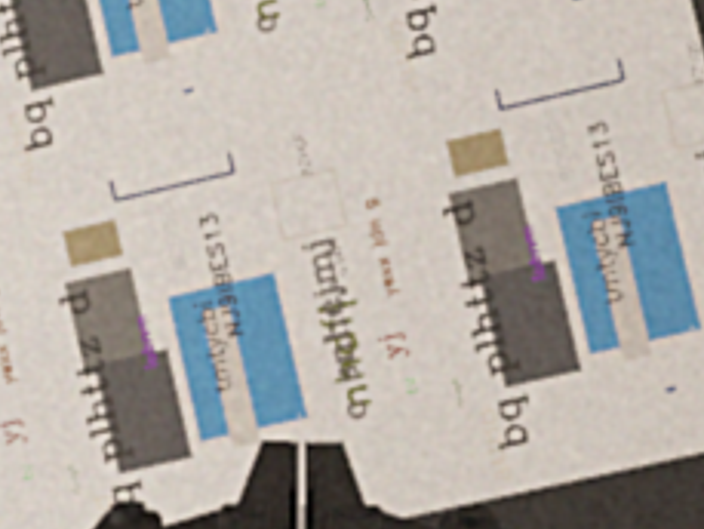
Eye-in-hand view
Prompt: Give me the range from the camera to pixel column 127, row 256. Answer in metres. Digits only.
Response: 0.278

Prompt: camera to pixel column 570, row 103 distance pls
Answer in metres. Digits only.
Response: 0.275

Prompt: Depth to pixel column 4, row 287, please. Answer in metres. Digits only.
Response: 0.279

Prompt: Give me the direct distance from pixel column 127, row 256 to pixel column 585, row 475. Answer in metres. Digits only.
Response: 0.159

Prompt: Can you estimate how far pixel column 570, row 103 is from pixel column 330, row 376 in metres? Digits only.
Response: 0.114

